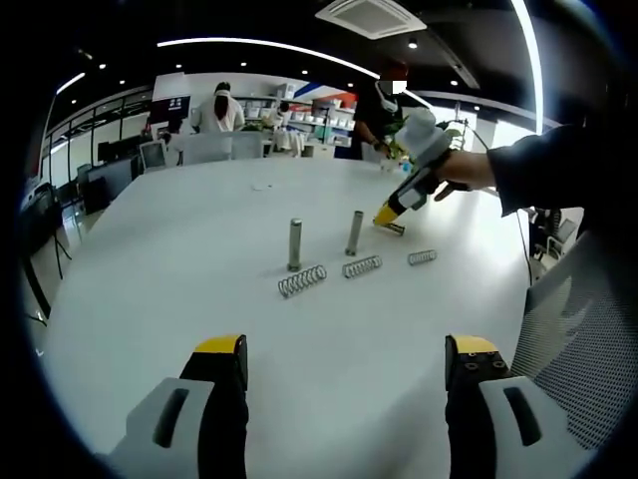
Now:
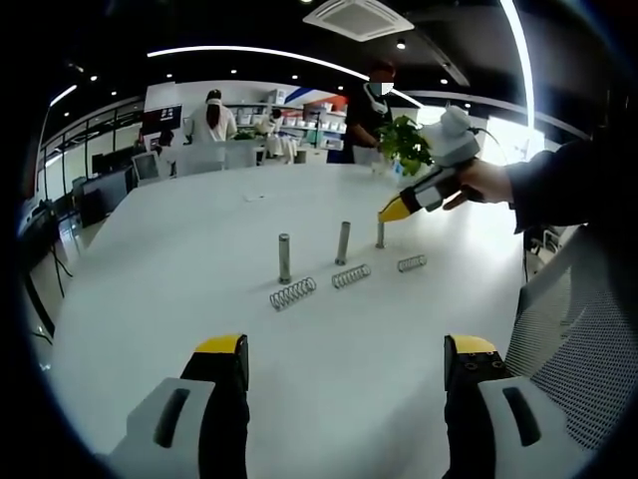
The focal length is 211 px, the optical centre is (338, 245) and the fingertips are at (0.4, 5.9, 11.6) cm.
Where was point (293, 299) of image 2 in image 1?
[302, 286]
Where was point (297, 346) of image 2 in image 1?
[305, 336]
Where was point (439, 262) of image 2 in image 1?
[447, 259]
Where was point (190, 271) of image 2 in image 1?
[195, 257]
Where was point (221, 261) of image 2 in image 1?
[228, 247]
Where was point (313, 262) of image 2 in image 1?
[324, 250]
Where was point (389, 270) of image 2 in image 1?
[399, 263]
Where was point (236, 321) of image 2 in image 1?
[242, 310]
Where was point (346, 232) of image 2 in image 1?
[358, 221]
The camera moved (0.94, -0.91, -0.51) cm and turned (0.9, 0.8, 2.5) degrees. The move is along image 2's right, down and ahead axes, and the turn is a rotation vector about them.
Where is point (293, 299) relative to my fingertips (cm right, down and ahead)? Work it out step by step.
In image 1: (302, 286)
Lens distortion: small
With the camera's turn undone = (302, 286) rotated by (-0.9, -0.8, -2.5) degrees = (301, 291)
Shift in x = 301 − 293 = 8 px, too small to triangulate
Depth ≈ 21.3 cm
Right of the camera ≈ -4.8 cm
Down from the camera ≈ 5.7 cm
Offset = (right, down, depth) − fingertips = (-4.8, 5.7, 21.3) − (0.4, 5.9, 11.6) = (-5.2, -0.2, 9.7) cm
Would closing now pinch that exact spot? no
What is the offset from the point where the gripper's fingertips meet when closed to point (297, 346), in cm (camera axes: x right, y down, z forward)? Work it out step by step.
In image 1: (305, 336)
Lens distortion: small
With the camera's turn undone = (305, 336) rotated by (-0.9, -0.8, -2.5) degrees = (306, 342)
Shift in x = 306 − 297 = 9 px, too small to triangulate
Depth ≈ 16.0 cm
Right of the camera ≈ -3.4 cm
Down from the camera ≈ 8.5 cm
Offset = (right, down, depth) − fingertips = (-3.4, 8.5, 16.0) − (0.4, 5.9, 11.6) = (-3.8, 2.6, 4.4) cm
Would closing now pinch that exact spot? no
